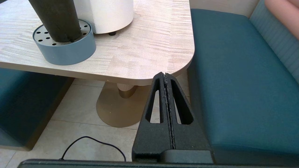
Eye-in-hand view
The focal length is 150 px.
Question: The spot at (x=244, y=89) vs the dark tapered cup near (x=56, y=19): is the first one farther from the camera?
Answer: Yes

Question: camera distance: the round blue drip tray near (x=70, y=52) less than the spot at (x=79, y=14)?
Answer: Yes

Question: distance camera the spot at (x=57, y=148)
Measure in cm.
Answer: 89.2 cm

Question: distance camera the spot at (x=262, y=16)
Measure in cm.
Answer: 114.0 cm

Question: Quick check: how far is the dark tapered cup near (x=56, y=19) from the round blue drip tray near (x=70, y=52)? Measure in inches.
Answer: 2.6 in

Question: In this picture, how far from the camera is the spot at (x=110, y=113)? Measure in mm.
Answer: 1039 mm

